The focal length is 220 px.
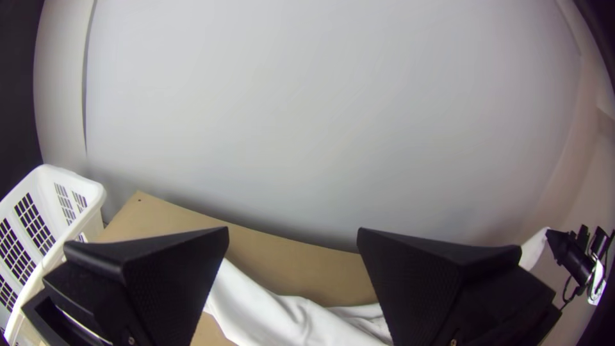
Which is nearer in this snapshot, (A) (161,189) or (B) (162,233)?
(B) (162,233)

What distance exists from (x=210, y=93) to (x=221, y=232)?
41.0cm

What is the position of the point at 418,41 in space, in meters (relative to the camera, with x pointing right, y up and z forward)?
(0.258, 0.279, 0.336)

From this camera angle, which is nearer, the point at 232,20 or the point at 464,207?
the point at 232,20

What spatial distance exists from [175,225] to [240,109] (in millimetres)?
269

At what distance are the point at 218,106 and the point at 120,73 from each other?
0.317 m

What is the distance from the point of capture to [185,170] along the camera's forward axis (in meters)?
0.517

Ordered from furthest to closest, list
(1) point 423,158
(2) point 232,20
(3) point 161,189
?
1. (3) point 161,189
2. (1) point 423,158
3. (2) point 232,20

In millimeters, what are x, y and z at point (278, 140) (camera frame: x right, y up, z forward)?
(-29, 79, 466)

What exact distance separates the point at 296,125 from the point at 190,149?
26.1cm

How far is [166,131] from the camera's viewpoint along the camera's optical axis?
0.471 metres

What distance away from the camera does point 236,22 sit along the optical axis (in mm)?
351

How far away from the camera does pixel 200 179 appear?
20.72 inches

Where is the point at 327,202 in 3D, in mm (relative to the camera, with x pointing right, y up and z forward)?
(88, -63, 537)

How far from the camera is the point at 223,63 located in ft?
1.290

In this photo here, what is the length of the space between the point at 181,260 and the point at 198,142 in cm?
46.8

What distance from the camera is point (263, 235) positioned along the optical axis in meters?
0.437

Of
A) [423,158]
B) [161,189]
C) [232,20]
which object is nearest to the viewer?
[232,20]

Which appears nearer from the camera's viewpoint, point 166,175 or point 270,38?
point 270,38

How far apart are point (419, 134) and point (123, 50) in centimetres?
75.6

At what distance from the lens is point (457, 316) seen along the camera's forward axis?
0.126 feet

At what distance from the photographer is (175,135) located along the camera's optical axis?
0.475 m

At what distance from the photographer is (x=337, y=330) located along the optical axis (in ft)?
0.899
